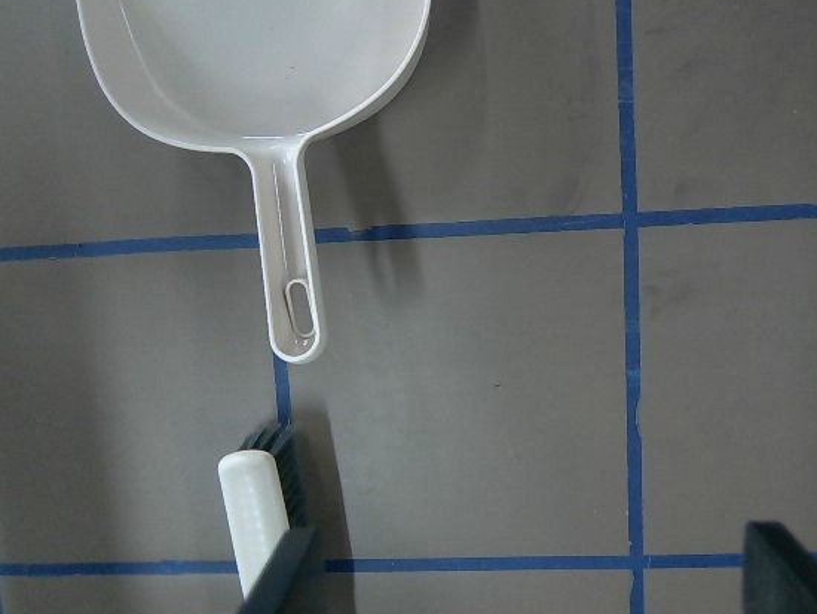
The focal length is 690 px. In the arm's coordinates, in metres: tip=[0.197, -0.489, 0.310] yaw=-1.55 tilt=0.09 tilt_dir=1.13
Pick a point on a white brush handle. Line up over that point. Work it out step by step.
White brush handle: at (248, 477)
Going straight down, the gripper lands at: (533, 351)
Offset right in the picture ≈ -0.181 m
Offset up in the picture ≈ -0.072 m
Picture right, in the arm's axes = (cos(yaw), sin(yaw)) = (cos(-1.55), sin(-1.55)) = (0.021, -1.000)
Picture up, in the arm's axes = (-sin(yaw), cos(yaw)) = (1.000, 0.021)
Move = offset right · picture right + offset up · picture up = -0.181 · (0.021, -1.000) + (-0.072) · (1.000, 0.021) = (-0.076, 0.179) m
Goal = tip + move = (0.197, -0.489) + (-0.076, 0.179) = (0.121, -0.310) m
Length of the move = √((-0.076)² + 0.179²) = 0.194 m
Lined up before moving (within 0.02 m)? 0.194 ≥ 0.02, so no
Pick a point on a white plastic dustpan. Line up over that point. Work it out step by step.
White plastic dustpan: at (248, 46)
Going straight down, the gripper lands at: (533, 351)
Offset right in the picture ≈ -0.187 m
Offset up in the picture ≈ 0.208 m
Picture right, in the arm's axes = (cos(yaw), sin(yaw)) = (cos(-1.55), sin(-1.55)) = (0.021, -1.000)
Picture up, in the arm's axes = (-sin(yaw), cos(yaw)) = (1.000, 0.021)
Move = offset right · picture right + offset up · picture up = -0.187 · (0.021, -1.000) + 0.208 · (1.000, 0.021) = (0.204, 0.191) m
Goal = tip + move = (0.197, -0.489) + (0.204, 0.191) = (0.401, -0.298) m
Length of the move = √(0.204² + 0.191²) = 0.279 m
Lined up before moving (within 0.02 m)? 0.279 ≥ 0.02, so no
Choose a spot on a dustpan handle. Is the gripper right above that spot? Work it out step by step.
Dustpan handle: at (282, 201)
Going straight down, the gripper lands at: (533, 351)
Offset right in the picture ≈ -0.142 m
Offset up in the picture ≈ 0.099 m
Picture right, in the arm's axes = (cos(yaw), sin(yaw)) = (cos(-1.55), sin(-1.55)) = (0.021, -1.000)
Picture up, in the arm's axes = (-sin(yaw), cos(yaw)) = (1.000, 0.021)
Move = offset right · picture right + offset up · picture up = -0.142 · (0.021, -1.000) + 0.099 · (1.000, 0.021) = (0.096, 0.144) m
Goal = tip + move = (0.197, -0.489) + (0.096, 0.144) = (0.293, -0.345) m
Length of the move = √(0.096² + 0.144²) = 0.173 m
Lined up (within 0.02 m)? 0.173 ≥ 0.02, so no
